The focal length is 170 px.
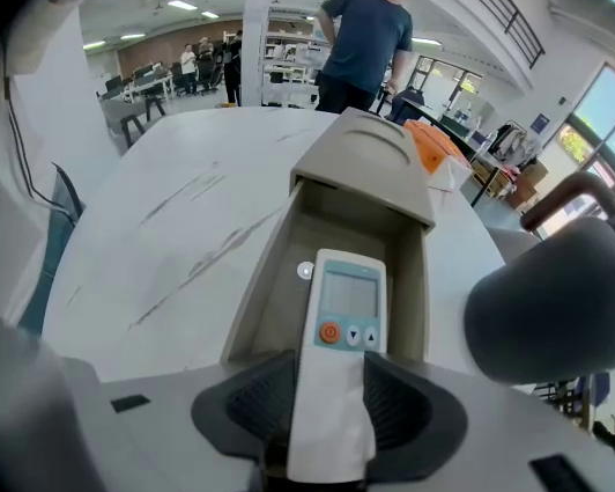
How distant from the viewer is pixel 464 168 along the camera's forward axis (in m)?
0.237

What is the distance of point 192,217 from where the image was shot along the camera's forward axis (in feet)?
0.590

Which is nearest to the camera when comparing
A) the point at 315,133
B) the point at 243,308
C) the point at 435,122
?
the point at 243,308

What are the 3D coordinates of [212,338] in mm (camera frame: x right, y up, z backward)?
(-75, -69, -116)

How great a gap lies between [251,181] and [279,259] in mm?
138

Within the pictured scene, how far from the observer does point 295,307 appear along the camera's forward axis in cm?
13.1

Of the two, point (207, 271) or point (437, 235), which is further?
point (437, 235)

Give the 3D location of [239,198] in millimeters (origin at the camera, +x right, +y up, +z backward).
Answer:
(-80, 56, -202)

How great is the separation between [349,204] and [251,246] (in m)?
0.099

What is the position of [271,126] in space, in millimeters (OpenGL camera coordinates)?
(-77, 243, -327)

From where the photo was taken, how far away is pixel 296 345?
11.5 centimetres

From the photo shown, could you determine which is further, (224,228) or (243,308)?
(224,228)

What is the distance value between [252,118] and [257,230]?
1.073 feet

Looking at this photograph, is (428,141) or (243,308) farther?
(428,141)

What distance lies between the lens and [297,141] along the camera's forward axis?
297mm

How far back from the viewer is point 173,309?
0.124m

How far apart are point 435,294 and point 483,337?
68 mm

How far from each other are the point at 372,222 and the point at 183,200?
21.8 centimetres

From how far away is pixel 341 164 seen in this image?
14.1 centimetres

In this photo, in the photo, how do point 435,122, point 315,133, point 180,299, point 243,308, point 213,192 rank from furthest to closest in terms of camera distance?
point 435,122 > point 315,133 > point 213,192 > point 180,299 > point 243,308

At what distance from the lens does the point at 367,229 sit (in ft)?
0.553

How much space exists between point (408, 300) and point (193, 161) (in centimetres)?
33.1

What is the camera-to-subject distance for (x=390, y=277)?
5.85 inches
